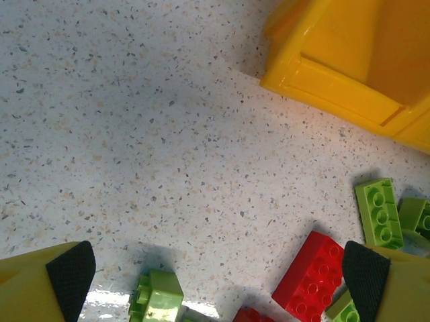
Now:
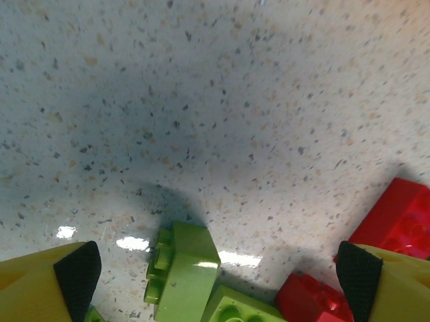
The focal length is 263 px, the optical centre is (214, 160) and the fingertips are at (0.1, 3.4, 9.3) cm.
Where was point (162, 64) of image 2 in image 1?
[145, 158]
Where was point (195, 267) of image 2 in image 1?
[166, 301]
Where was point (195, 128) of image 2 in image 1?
[167, 200]
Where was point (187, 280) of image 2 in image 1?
[160, 311]
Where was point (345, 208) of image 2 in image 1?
[277, 255]
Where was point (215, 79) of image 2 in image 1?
[181, 167]
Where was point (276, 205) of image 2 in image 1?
[226, 254]
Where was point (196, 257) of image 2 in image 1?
[167, 293]
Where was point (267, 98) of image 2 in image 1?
[217, 178]
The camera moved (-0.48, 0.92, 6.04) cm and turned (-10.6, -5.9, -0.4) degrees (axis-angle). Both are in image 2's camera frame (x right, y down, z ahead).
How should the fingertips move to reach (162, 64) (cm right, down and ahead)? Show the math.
Match in image 1: (145, 158)
Lens distortion: small
Without the rotation = (145, 158) rotated by (10.6, 5.9, 0.4) degrees = (173, 109)
Disparity in y = 109 − 64 = 45 px
Pixels from centre = 109 − 160 = -51 px
Depth = (focal length × move down − pixels from centre × move ahead) / disparity = (263 × 0.92 − (-51) × 6.04) / 45 = (241.96 − (-308.04)) / 45 = 550 / 45 = 12.2 cm
Right of the camera = (x − centre x) × depth / focal length = (162 − 214) × 12.2 / 263 = -2.4 cm
Down from the camera = (y − centre y) × depth / focal length = (64 − 160) × 12.2 / 263 = -4.5 cm
From the fingertips = (right, down, depth) − fingertips = (-2.4, -4.5, 12.2) − (0.1, 3.4, 9.3) = (-2.5, -7.9, 2.9) cm
Is that point where the fingertips would close? no
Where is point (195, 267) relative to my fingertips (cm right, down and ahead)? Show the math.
Match in image 1: (166, 301)
Lens distortion: small
Without the rotation = (166, 301) rotated by (10.6, 5.9, 0.4) degrees = (195, 242)
Disparity in y = 242 − 267 = -25 px
Pixels from centre = 242 − 160 = 82 px
Depth = (focal length × move down − pixels from centre × move ahead) / disparity = (263 × 0.92 − 82 × 6.04) / (-25) = (241.96 − 495.28) / (-25) = -253.32 / (-25) = 10.1 cm
Right of the camera = (x − centre x) × depth / focal length = (195 − 214) × 10.1 / 263 = -0.7 cm
Down from the camera = (y − centre y) × depth / focal length = (267 − 160) × 10.1 / 263 = 4.1 cm
From the fingertips = (right, down, depth) − fingertips = (-0.7, 4.1, 10.1) − (0.1, 3.4, 9.3) = (-0.8, 0.7, 0.8) cm
Is that point where the fingertips would close? maybe
